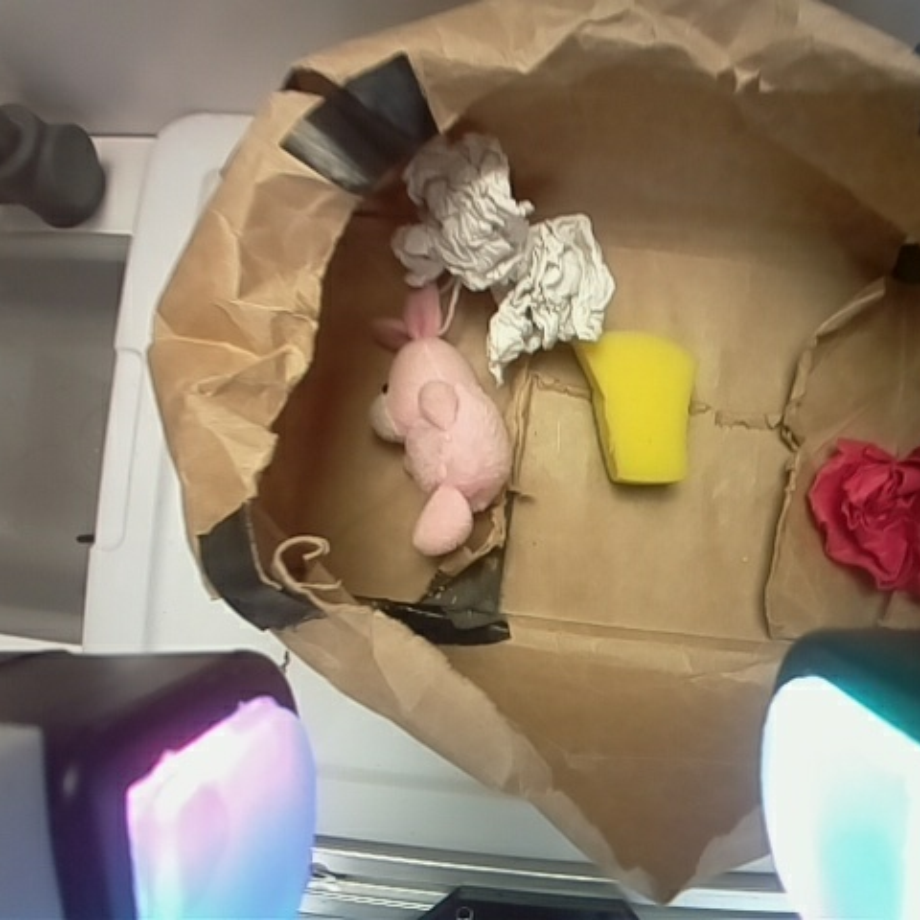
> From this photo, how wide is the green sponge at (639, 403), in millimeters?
33
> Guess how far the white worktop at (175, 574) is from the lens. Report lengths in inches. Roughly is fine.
10
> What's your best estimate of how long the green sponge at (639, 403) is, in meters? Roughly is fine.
0.05
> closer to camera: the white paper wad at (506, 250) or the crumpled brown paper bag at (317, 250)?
crumpled brown paper bag
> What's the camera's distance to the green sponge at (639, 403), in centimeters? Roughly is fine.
22
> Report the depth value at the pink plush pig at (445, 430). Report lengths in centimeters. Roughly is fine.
20
